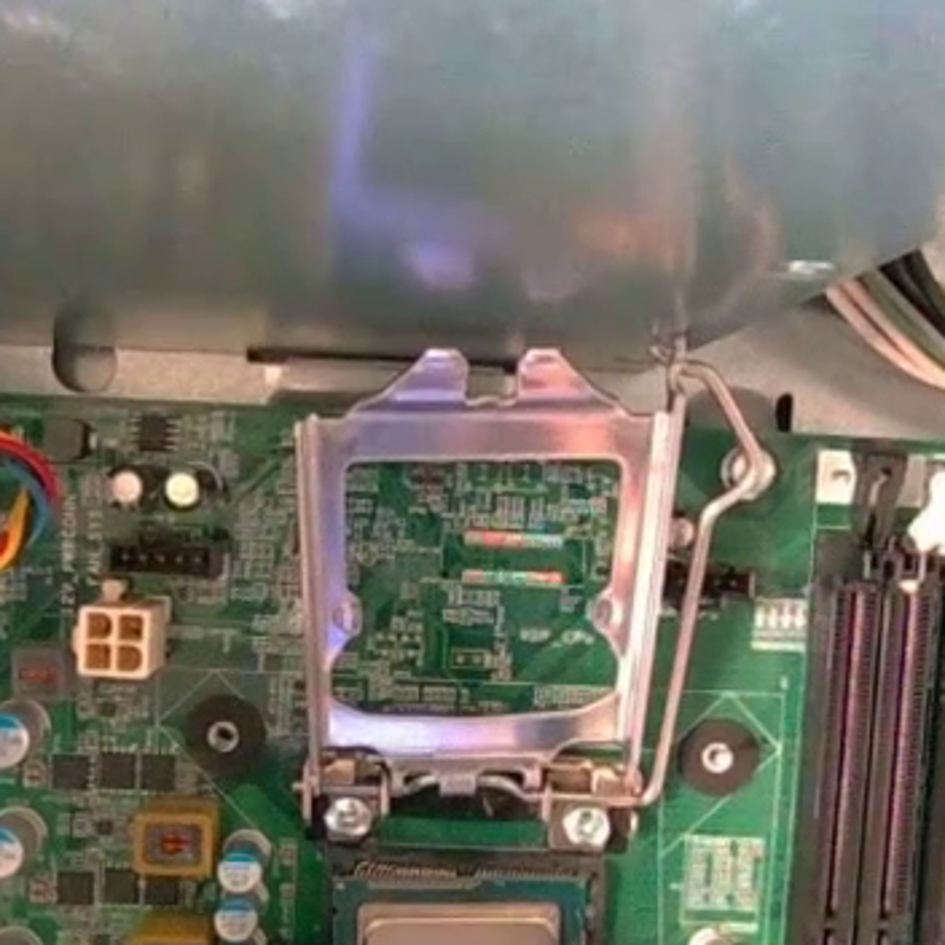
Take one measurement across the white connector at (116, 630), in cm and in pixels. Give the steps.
Physical size ≈ 1.2 cm
Edge pixels: (76, 627), (165, 634)
Size in pixels = √((165 − 76)² + (634 − 627)²) = 89 px
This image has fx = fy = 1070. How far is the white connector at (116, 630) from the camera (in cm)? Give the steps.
Distance = focal length × physical size / size in pixels = 1070 × 1.2 / 89 = 14.4 cm
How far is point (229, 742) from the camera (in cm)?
16.2
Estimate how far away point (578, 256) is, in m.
0.090
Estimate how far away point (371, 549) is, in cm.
16.1
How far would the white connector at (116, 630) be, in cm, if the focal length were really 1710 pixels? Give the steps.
Distance = focal length × physical size / size in pixels = 1710 × 1.2 / 89 = 23.1 cm
